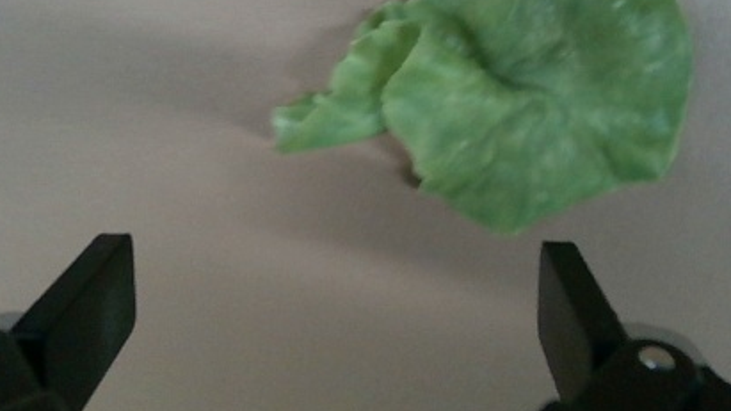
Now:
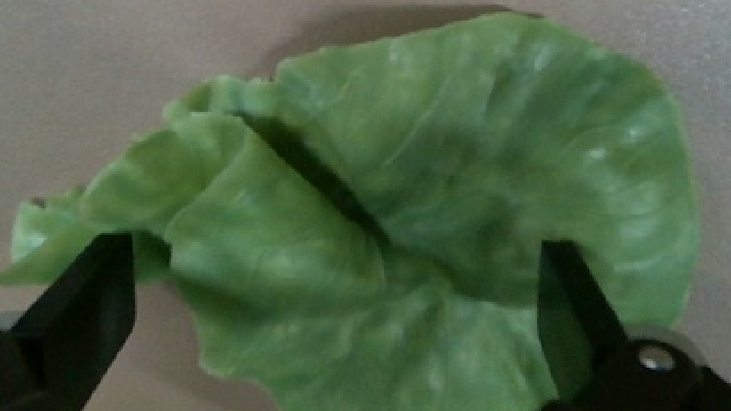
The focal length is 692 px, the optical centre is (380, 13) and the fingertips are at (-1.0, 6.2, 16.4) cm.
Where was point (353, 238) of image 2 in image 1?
[488, 79]
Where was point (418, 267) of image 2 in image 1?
[529, 91]
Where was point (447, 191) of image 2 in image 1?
[537, 43]
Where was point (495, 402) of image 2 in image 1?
[588, 173]
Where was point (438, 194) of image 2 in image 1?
[532, 46]
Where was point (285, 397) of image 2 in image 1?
[457, 199]
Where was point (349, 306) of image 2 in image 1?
[493, 123]
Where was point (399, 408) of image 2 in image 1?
[532, 186]
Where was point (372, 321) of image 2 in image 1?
[505, 132]
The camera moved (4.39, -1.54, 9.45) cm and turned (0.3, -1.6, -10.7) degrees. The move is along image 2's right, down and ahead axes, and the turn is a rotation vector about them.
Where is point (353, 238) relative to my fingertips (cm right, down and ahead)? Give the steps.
In image 1: (488, 79)
Lens distortion: small
With the camera's turn undone = (488, 79) rotated by (-0.3, 1.6, 10.7) degrees = (493, 104)
Shift in x = 493 - 353 = 140 px
Pixels from centre = 493 - 380 = 113 px
Depth = (focal length * move right - pixels from centre * move ahead) / shift = (692 * 4.39 - 113 * 9.45) / 140 = (3037.88 - 1067.85) / 140 = 1970.03 / 140 = 14.1 cm
Right of the camera = (x - centre x) * depth / focal length = (353 - 380) * 14.1 / 692 = -0.6 cm
Down from the camera = (y - centre y) * depth / focal length = (238 - 13) * 14.1 / 692 = 4.6 cm
Offset = (right, down, depth) - fingertips = (-0.6, 4.6, 14.1) - (-1.0, 6.2, 16.4) = (0.4, -1.6, -2.3) cm
Between the fingers? no
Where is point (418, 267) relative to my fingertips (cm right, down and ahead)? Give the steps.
In image 1: (529, 91)
Lens distortion: small
With the camera's turn undone = (529, 91) rotated by (-0.3, 1.6, 10.7) degrees = (532, 123)
Shift in y = 123 - 267 = -144 px
Pixels from centre = 123 - 13 = 110 px
Depth = (focal length * move down - pixels from centre * move ahead) / shift = (692 * (-1.54) - 110 * 9.45) / (-144) = (-1065.68 - 1039.5) / (-144) = -2105.18 / (-144) = 14.6 cm
Right of the camera = (x - centre x) * depth / focal length = (418 - 380) * 14.6 / 692 = 0.8 cm
Down from the camera = (y - centre y) * depth / focal length = (267 - 13) * 14.6 / 692 = 5.4 cm
Offset = (right, down, depth) - fingertips = (0.8, 5.4, 14.6) - (-1.0, 6.2, 16.4) = (1.8, -0.8, -1.8) cm
Between the fingers? yes
